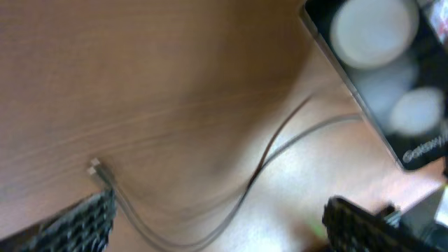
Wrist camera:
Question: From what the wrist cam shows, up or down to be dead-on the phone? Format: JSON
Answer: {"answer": "up"}

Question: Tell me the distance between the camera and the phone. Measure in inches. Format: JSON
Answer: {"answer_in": 6.4}

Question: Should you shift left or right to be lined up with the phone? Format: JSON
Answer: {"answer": "right"}

